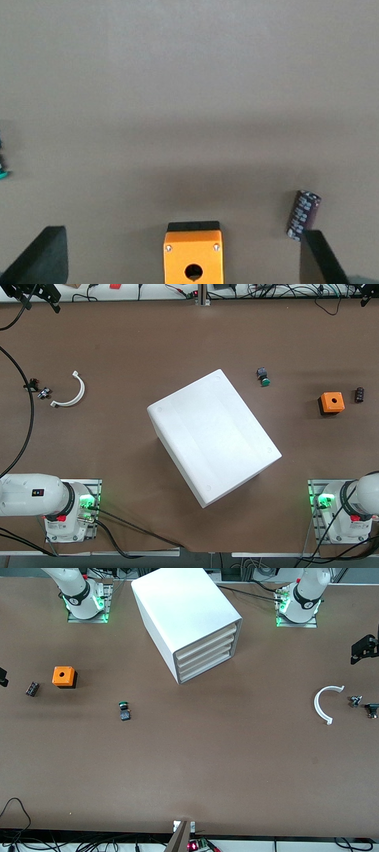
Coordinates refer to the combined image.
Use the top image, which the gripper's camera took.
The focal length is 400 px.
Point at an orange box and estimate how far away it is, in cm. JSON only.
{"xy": [191, 261], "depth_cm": 48.8}
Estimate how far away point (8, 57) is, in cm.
51.6
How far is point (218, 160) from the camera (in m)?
0.538
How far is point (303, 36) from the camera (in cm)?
52.5
